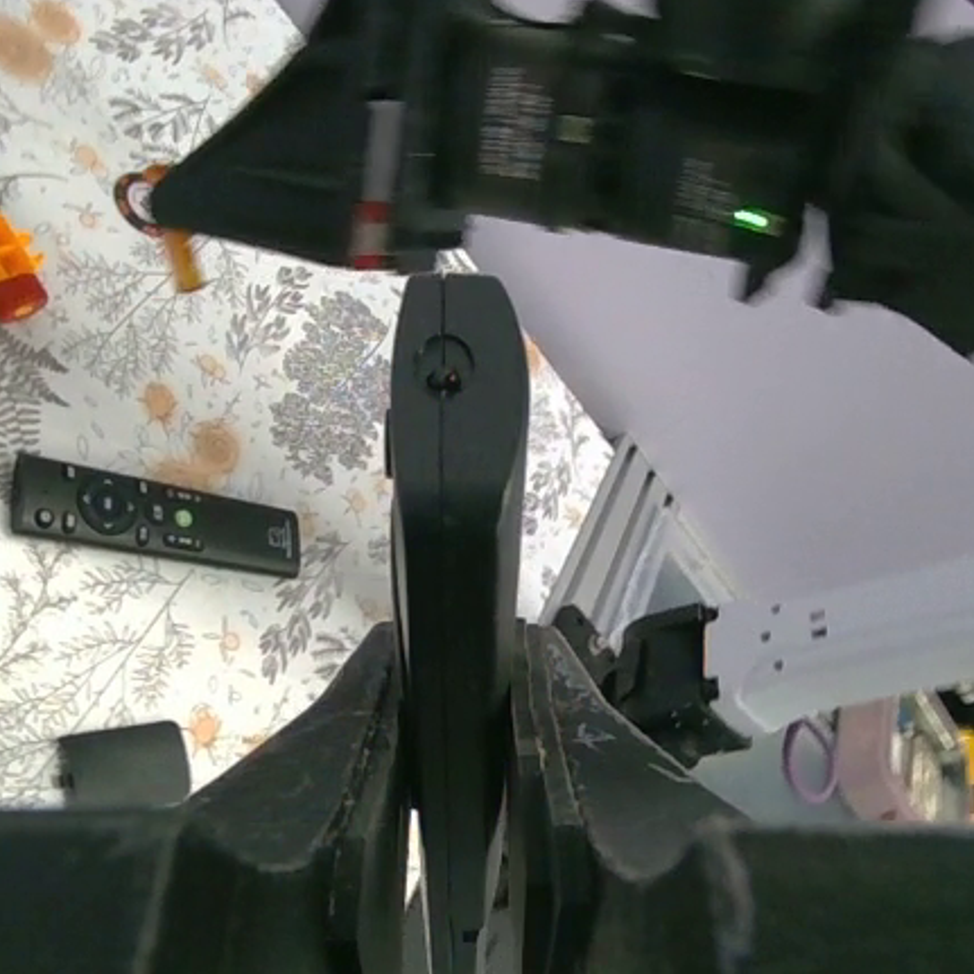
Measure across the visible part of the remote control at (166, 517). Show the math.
Real size: about 15.0 cm
Endpoints: (12, 492), (300, 540)
Size in the image = sqrt((300 - 12)^2 + (540 - 492)^2) = 292 px
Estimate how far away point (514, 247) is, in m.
0.794
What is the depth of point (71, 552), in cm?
45.3
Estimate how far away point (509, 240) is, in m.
0.791
